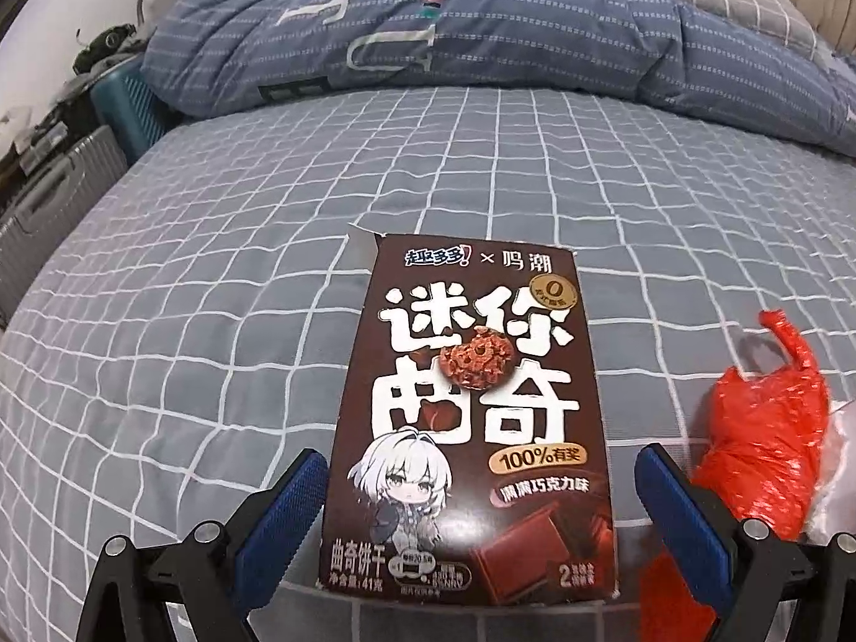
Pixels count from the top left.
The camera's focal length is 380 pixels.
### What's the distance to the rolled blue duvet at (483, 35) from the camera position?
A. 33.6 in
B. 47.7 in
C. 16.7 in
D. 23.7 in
C

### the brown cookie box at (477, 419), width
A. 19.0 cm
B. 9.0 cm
B

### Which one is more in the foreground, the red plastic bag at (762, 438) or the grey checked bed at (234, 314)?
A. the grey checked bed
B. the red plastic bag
B

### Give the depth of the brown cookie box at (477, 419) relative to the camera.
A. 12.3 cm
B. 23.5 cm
A

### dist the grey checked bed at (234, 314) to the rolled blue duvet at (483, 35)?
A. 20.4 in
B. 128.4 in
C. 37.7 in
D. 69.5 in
A

